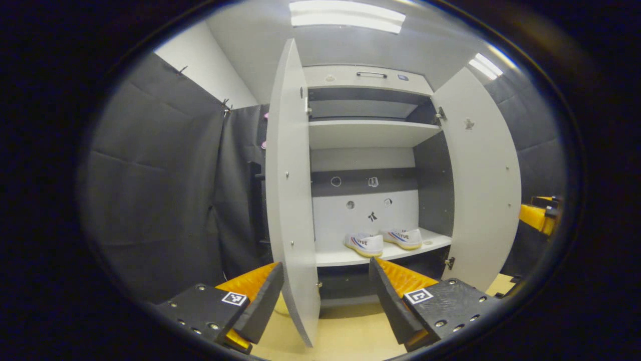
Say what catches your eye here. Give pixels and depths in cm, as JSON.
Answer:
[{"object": "handle", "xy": [372, 73], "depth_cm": 47.8}]

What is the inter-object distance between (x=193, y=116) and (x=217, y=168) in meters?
0.51

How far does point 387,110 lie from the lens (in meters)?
0.64

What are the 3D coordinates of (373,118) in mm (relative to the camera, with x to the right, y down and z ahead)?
(267, -370, 718)

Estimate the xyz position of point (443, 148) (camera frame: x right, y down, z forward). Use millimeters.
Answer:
(483, -152, 480)

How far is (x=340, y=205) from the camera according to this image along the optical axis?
28.94 inches

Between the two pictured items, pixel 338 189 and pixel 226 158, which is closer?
pixel 338 189

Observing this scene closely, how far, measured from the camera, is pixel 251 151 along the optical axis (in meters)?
1.11

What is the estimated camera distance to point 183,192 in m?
0.70

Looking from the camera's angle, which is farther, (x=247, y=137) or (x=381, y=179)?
(x=247, y=137)

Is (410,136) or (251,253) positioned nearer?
(410,136)

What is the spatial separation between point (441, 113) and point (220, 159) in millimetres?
1396

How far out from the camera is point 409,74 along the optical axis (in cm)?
47.4

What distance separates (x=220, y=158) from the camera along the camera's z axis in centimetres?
106.0

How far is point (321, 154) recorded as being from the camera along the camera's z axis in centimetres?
75.5

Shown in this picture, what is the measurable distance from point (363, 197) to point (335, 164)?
0.23m

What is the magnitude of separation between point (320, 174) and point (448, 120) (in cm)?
61.7

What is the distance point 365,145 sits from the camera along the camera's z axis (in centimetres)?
72.1
